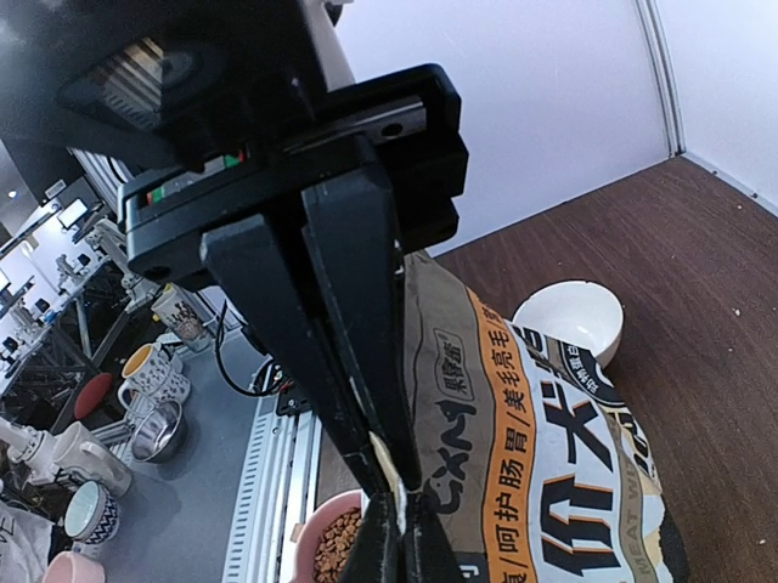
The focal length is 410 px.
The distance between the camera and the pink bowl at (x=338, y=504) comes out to 14.1 inches.
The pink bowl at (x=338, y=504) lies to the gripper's left.
